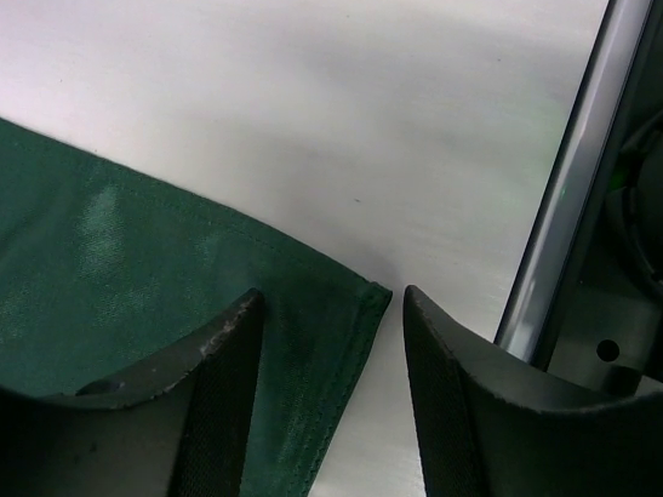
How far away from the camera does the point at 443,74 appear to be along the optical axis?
0.516 ft

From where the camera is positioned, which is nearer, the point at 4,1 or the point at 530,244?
the point at 530,244

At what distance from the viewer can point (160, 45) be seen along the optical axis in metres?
0.17

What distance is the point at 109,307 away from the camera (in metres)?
0.16

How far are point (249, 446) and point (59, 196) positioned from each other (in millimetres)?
108

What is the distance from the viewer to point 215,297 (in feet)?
0.53

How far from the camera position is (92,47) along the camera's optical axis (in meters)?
0.17

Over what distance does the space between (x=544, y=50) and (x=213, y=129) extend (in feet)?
0.38

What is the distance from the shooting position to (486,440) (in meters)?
0.07

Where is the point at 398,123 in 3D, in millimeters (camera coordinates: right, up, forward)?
(22, 42, 158)

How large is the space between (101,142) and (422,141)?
112 millimetres

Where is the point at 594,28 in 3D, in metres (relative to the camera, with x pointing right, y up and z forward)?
(0.087, 0.072, 0.153)

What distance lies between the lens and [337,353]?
0.511 ft

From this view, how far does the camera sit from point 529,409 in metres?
0.06

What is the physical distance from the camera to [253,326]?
0.13 m

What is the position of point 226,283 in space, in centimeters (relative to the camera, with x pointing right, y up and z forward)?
(-3.5, -1.2, 16.0)

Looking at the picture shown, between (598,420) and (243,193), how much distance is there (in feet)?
0.44

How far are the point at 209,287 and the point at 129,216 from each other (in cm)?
3.8
